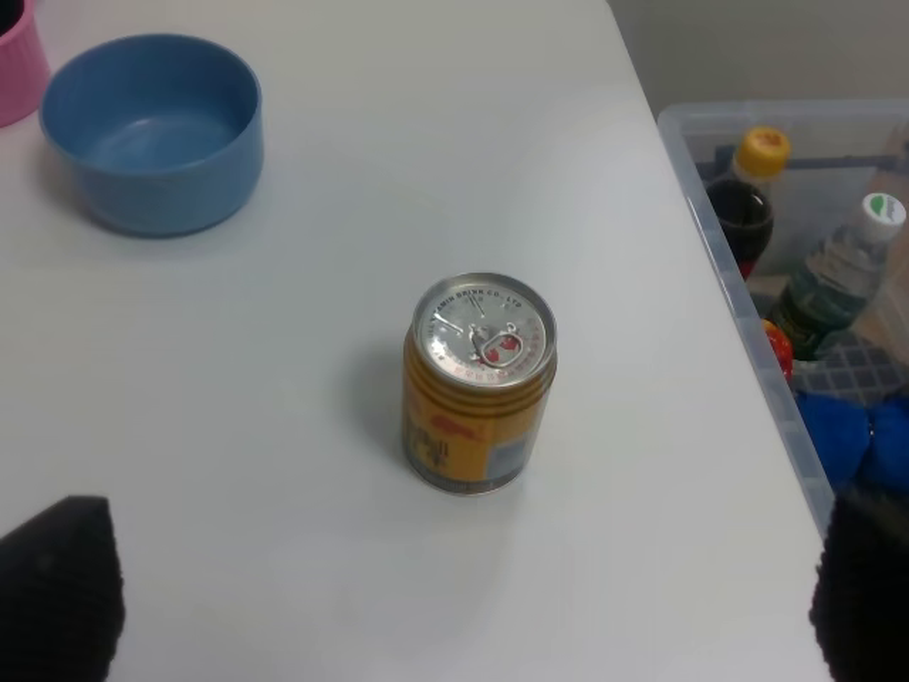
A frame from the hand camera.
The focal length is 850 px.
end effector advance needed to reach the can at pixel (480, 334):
22 cm
